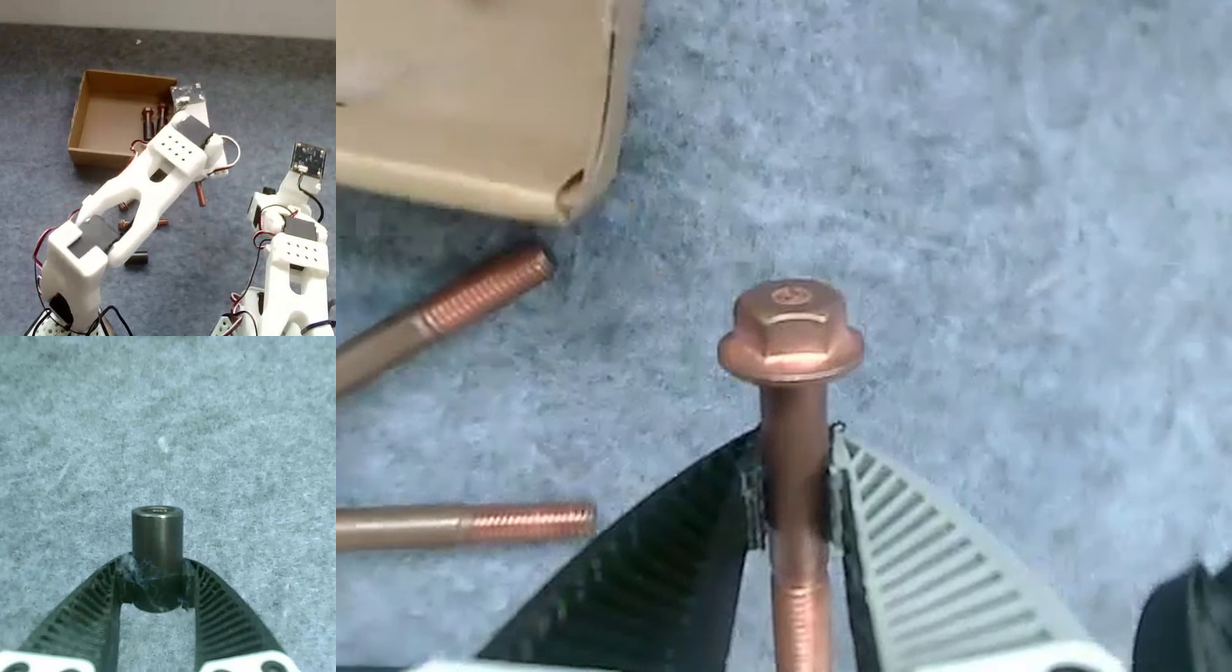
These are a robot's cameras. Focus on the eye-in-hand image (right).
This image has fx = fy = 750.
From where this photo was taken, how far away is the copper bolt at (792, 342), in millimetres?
Looks like 111 millimetres.
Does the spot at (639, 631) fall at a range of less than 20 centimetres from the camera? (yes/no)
Yes
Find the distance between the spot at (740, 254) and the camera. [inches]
6.7 inches or so.
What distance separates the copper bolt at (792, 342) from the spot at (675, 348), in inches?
Best guess: 2.7 inches.
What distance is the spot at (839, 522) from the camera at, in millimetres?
111 millimetres, roughly.
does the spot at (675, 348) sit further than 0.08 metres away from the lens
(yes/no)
Yes
